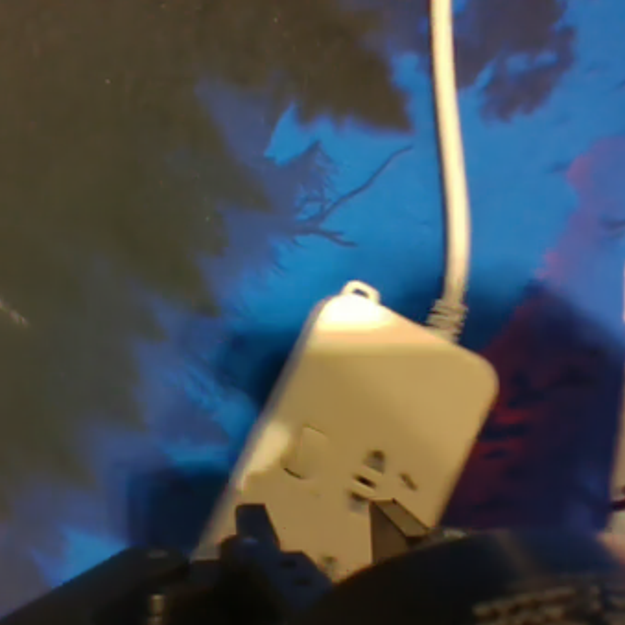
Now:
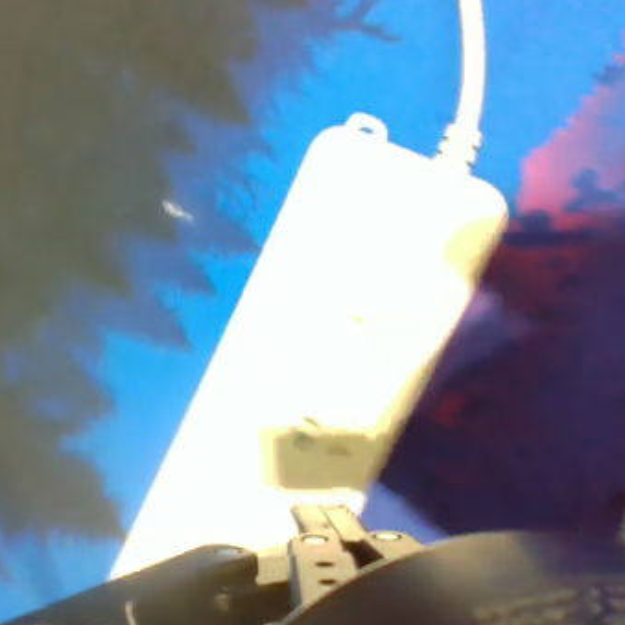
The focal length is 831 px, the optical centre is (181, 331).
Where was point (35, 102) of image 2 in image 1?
out of view
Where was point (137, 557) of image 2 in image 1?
out of view
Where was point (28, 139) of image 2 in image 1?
out of view
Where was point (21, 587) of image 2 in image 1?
out of view
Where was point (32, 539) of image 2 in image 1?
out of view
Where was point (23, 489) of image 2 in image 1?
out of view
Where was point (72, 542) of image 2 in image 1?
out of view
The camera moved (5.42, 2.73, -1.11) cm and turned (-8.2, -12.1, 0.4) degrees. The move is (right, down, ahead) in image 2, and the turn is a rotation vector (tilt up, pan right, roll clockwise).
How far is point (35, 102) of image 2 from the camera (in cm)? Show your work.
Same point in image 1: out of view, so can't triangulate
Estimated depth ≈ 32.7 cm
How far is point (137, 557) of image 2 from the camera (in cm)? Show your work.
Same point in image 1: out of view, so can't triangulate
Estimated depth ≈ 33.9 cm
